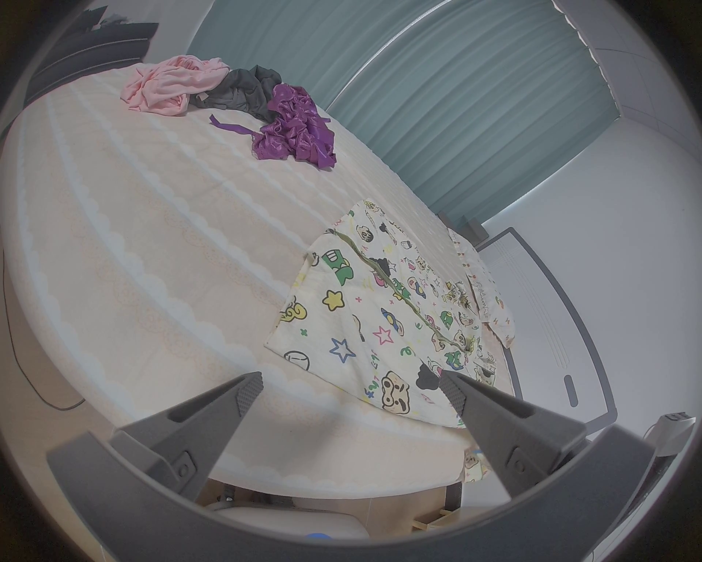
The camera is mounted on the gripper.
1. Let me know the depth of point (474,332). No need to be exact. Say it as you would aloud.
Four hundred fifty-eight millimetres
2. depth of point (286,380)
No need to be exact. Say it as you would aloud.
One hundred thirty-eight millimetres
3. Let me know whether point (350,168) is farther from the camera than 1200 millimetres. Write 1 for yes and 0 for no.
0
